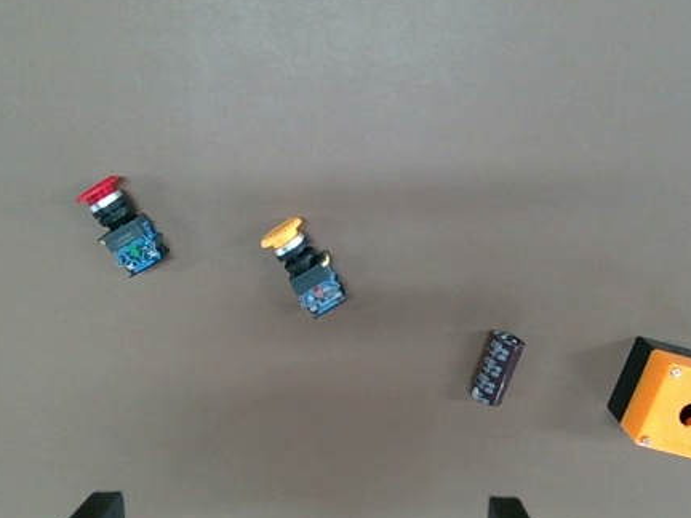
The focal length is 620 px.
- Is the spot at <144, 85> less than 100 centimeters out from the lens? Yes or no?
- yes
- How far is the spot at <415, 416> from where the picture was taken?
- 56.9 centimeters
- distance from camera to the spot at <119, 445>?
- 58.0 centimeters
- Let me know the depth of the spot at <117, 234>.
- 50.4 centimeters
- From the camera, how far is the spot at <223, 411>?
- 57.0 centimeters
